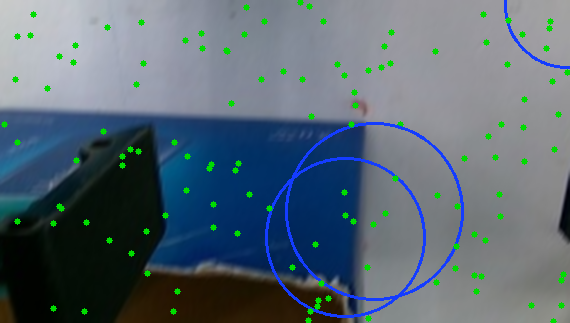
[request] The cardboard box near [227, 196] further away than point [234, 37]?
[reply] nope
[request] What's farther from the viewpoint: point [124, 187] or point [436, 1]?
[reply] point [436, 1]
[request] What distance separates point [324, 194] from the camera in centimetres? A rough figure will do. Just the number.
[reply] 20
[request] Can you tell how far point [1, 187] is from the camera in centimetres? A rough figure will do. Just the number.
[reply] 21
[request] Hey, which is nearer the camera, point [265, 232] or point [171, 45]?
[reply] point [265, 232]
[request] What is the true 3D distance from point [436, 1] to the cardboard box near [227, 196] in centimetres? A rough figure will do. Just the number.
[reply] 16
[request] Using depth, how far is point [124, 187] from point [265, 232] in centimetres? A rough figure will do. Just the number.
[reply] 9
